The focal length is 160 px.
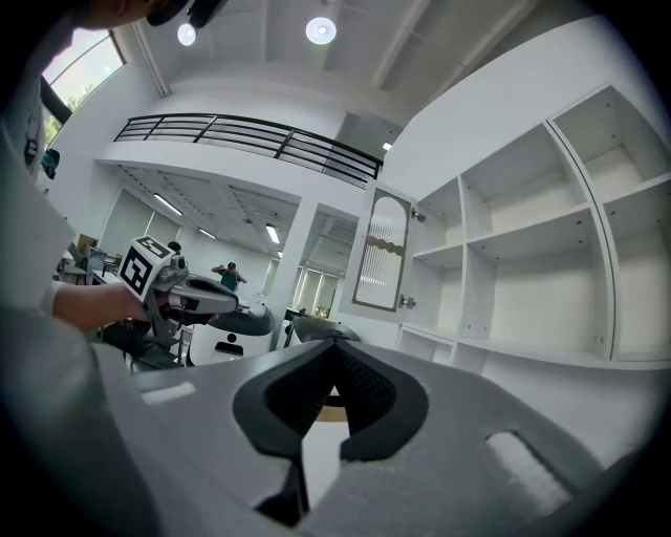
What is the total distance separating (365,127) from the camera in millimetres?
2848

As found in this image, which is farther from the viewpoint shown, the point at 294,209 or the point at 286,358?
the point at 294,209

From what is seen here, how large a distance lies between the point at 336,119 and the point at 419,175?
104.52 inches

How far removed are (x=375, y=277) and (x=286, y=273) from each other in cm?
117.3

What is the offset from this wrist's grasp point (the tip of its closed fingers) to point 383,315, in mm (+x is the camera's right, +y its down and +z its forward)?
(203, 157, 521)

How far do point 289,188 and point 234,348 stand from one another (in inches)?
66.29

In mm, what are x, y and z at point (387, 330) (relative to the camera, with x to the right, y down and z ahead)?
(373, 481, 1072)

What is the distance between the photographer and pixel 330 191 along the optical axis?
1.824m

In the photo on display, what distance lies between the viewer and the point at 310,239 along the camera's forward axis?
3272 mm

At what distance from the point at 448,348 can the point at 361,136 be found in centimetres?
423.9

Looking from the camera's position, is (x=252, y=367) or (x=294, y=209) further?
(x=294, y=209)

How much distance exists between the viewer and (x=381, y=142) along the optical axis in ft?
10.343

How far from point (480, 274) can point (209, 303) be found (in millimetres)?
735

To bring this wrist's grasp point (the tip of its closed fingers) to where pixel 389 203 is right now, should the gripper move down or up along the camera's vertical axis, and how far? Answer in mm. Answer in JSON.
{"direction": "up", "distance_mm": 343}

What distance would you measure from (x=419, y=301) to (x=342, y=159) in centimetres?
229.6

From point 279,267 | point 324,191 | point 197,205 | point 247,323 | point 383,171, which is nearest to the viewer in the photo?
point 247,323

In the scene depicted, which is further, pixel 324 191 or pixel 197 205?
pixel 197 205

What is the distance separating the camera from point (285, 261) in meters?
1.615

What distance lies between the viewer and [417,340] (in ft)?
2.089

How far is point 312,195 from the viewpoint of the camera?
1771 mm

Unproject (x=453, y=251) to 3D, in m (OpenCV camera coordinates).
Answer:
(0.444, -0.051, 0.519)

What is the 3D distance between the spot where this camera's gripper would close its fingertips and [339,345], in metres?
0.012

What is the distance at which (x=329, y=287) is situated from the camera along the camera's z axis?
577.9cm

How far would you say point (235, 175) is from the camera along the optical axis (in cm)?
158.9

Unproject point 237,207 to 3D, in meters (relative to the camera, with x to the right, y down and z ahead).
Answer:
(-1.868, -1.091, 2.636)

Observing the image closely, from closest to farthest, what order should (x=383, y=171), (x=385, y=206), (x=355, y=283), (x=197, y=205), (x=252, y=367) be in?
(x=252, y=367) → (x=355, y=283) → (x=385, y=206) → (x=383, y=171) → (x=197, y=205)

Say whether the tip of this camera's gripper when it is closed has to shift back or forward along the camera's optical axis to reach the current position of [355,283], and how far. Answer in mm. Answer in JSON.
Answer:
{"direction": "forward", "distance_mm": 514}
